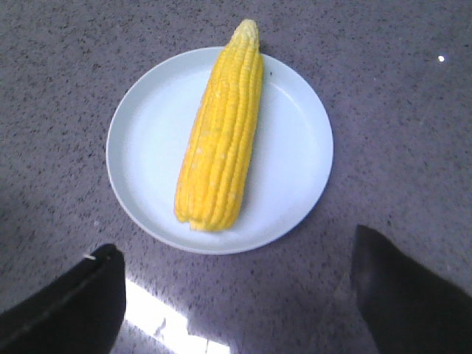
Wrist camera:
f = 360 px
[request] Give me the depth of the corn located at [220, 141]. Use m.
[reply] Around 0.268 m
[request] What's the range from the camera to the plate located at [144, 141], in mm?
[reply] Around 318 mm
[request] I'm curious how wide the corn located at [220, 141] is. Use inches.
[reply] Around 1.9 in
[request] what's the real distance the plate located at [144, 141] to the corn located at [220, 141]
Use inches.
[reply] Around 3.3 in
